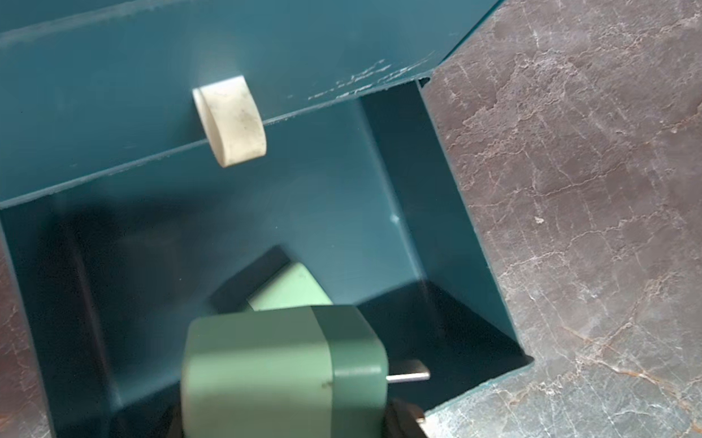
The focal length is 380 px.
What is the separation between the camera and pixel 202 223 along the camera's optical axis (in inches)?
7.90

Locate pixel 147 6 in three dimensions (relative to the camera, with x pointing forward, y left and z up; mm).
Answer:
(61, 36, 36)

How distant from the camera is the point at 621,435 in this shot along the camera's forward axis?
0.261 metres

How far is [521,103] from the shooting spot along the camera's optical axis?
10.90 inches

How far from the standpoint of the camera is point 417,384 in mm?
184

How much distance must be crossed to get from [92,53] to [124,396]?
173mm

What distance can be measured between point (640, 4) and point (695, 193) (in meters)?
0.136

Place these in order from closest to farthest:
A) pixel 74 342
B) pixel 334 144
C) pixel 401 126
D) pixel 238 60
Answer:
pixel 238 60
pixel 74 342
pixel 401 126
pixel 334 144

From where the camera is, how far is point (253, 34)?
3.33 inches

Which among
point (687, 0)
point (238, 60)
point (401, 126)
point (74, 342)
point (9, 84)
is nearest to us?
point (9, 84)

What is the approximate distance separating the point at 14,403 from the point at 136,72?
187 mm

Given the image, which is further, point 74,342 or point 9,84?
point 74,342

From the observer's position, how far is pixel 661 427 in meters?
0.269

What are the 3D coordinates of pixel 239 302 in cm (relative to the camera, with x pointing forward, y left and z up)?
(20.2, 6.2, -4.2)

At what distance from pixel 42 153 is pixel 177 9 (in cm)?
6.1

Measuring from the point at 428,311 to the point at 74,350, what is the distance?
0.182 m

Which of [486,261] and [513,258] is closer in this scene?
[486,261]

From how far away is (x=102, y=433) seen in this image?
15.7 centimetres

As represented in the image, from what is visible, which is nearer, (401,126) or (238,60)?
(238,60)

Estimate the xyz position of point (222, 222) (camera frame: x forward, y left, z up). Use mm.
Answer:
(204, 73, -2)

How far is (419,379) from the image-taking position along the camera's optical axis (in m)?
0.188

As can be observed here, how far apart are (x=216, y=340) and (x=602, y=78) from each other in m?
0.320

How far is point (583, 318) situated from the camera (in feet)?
0.871
